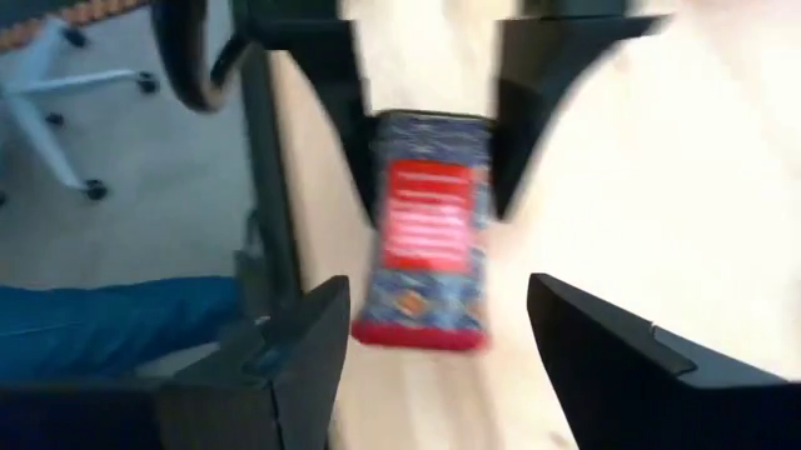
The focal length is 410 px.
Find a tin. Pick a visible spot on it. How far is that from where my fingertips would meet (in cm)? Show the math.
Where the fingertips would meet: pixel (437, 296), depth ~ 10.9 cm
Tin: pixel (426, 238), depth ~ 13.2 cm
Ahead = object depth - fingertip depth = 13.2 - 10.9 = 2.3 cm
Right of the fingertips ~ -0.1 cm
Down from the fingertips ~ -1.5 cm
Distance = sqrt(ahead**2 + right**2 + down**2) = sqrt(2.3**2 + (-0.1)**2 + (-1.5)**2) = 2.7 cm
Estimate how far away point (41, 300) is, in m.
0.556
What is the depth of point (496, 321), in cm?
23.6
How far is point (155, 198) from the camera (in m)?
1.182
